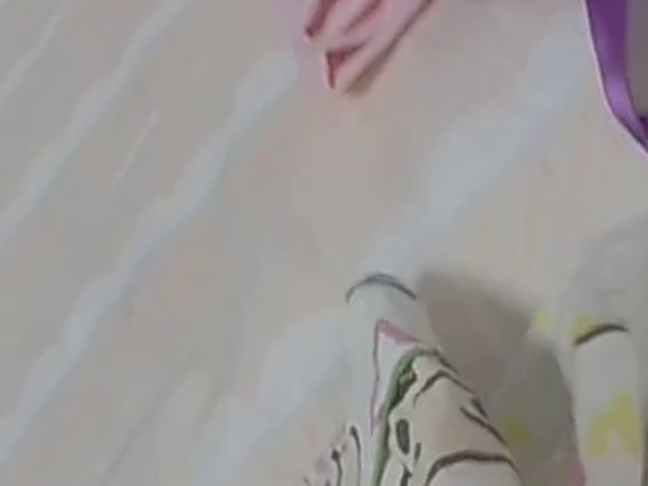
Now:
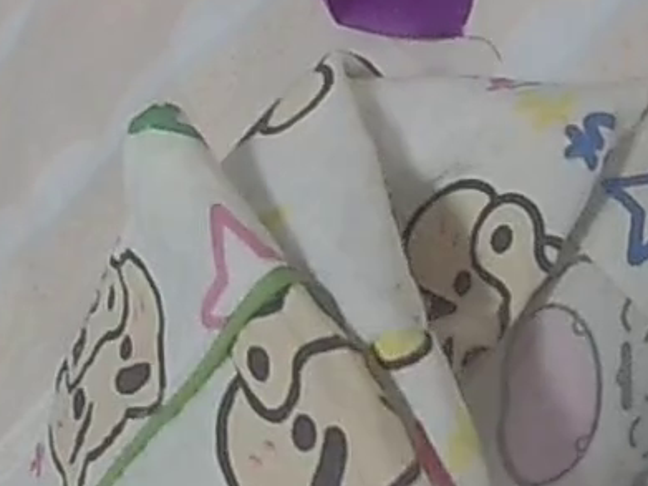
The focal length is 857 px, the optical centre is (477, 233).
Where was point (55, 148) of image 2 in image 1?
[282, 322]
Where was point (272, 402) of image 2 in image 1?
moved
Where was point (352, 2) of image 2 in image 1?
out of view
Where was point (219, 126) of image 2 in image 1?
[505, 298]
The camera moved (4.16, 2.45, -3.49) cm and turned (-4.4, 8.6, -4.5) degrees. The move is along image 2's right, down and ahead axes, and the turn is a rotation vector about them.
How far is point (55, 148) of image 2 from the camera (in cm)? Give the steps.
In image 1: (282, 322)
Lens distortion: too large to triangulate
Estimated depth ≈ 22.1 cm
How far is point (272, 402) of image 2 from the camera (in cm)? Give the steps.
In image 1: it moved, so can't triangulate
Estimated depth ≈ 12.0 cm
